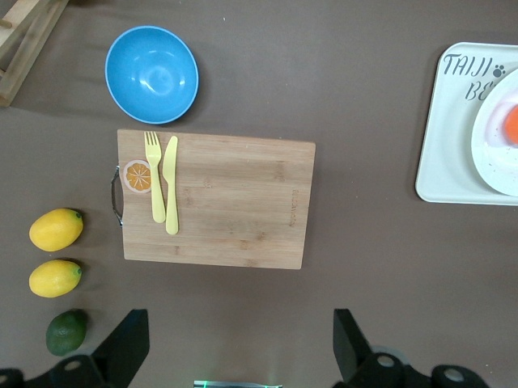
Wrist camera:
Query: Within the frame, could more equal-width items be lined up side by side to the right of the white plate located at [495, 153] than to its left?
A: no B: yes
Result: A
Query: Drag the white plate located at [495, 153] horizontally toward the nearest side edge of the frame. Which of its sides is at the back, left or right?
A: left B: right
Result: A
